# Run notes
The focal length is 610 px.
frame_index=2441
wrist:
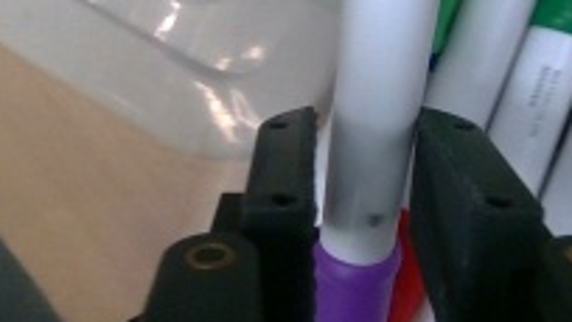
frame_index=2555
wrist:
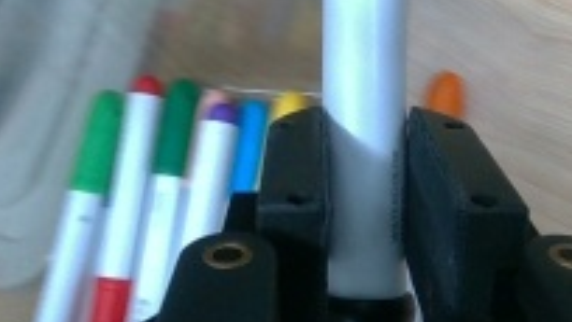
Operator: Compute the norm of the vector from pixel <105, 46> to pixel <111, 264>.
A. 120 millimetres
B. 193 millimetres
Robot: A.
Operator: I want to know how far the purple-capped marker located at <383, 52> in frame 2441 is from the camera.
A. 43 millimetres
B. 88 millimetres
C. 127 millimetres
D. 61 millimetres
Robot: B.
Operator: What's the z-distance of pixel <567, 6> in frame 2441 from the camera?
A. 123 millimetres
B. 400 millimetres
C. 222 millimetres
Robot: A.
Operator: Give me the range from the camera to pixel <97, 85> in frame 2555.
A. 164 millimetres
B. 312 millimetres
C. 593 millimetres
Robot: B.
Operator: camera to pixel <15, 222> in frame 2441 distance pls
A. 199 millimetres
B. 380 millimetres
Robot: A.
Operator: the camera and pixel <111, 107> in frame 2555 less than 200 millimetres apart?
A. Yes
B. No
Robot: B.
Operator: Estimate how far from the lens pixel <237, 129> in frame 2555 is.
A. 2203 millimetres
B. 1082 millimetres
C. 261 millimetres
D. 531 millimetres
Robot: C.
